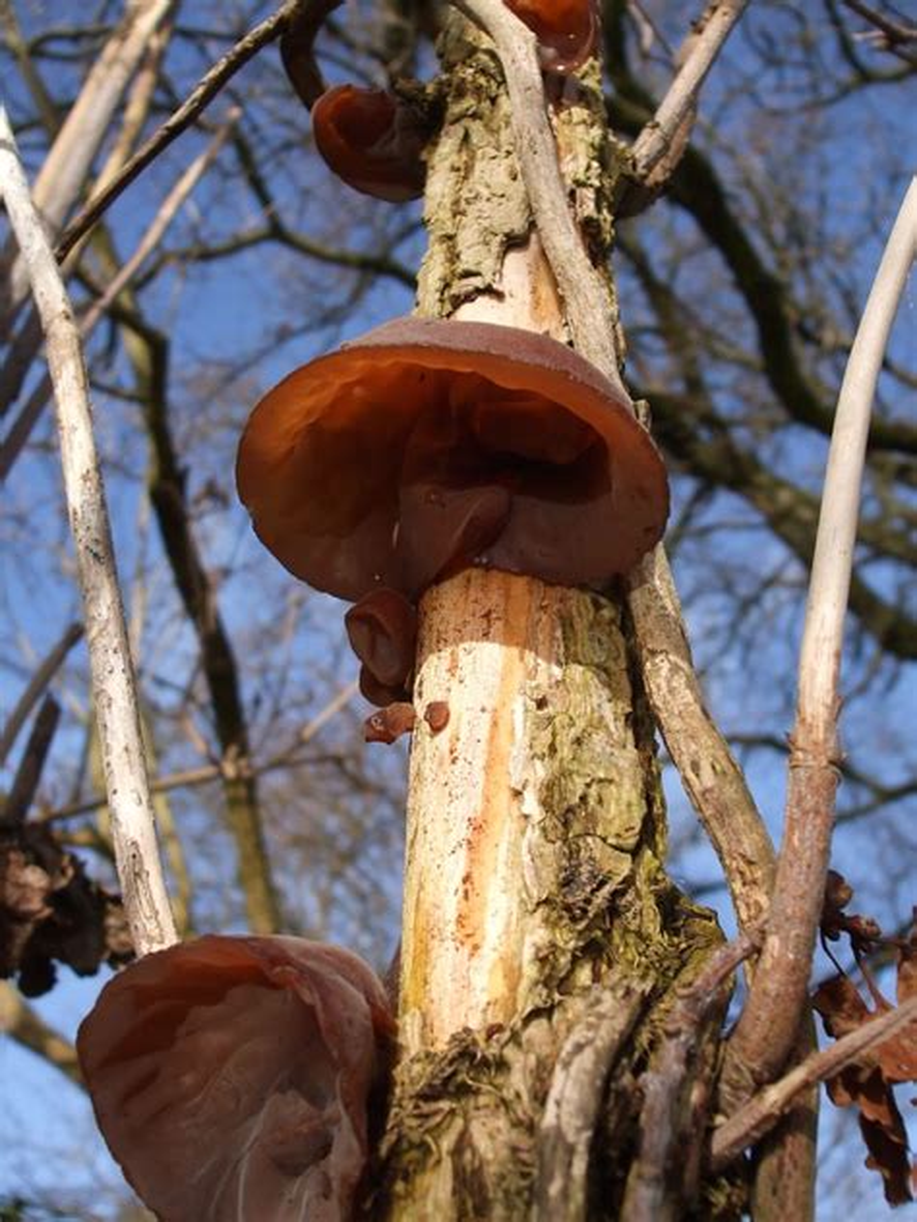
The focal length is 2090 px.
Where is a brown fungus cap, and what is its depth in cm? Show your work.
Pixel: (449, 465)
Edges: (240, 457), (662, 468)
Apparent size = sqrt((662 - 240)^2 + (468 - 457)^2) = 422 px
Physical size ≈ 6.8 cm
Depth = focal length * physical size / apparent size = 2090 * 6.8 / 422 = 33.7 cm
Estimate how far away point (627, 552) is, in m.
0.334
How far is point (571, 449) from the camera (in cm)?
33.5
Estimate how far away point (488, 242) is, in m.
0.383
